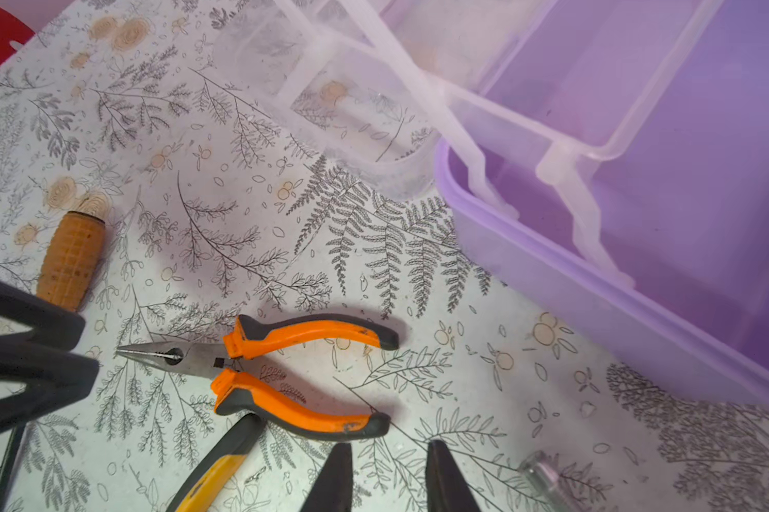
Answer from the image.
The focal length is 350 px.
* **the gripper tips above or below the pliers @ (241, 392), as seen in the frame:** below
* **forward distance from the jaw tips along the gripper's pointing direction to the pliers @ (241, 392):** 7.1 centimetres
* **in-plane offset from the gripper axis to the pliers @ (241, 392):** left by 7.4 centimetres; down by 4.8 centimetres
